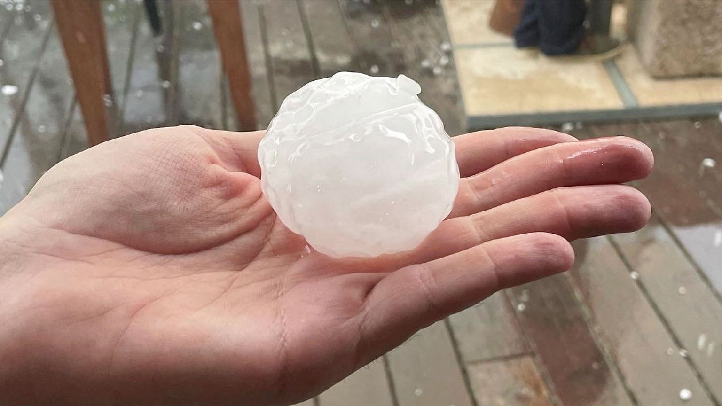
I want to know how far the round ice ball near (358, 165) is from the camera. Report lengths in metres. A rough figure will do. Roughly 0.31 m from the viewpoint.
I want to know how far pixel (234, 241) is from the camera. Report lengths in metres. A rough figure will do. Roughly 0.33 m from the viewpoint.
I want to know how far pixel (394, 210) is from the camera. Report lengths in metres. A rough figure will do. Roughly 0.31 m from the viewpoint.
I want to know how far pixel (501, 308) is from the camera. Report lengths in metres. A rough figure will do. Roughly 0.44 m from the viewpoint.
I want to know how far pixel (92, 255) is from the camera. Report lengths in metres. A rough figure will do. Roughly 0.31 m from the viewpoint.
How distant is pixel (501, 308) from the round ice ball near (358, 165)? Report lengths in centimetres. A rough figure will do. My estimate is 15 cm.
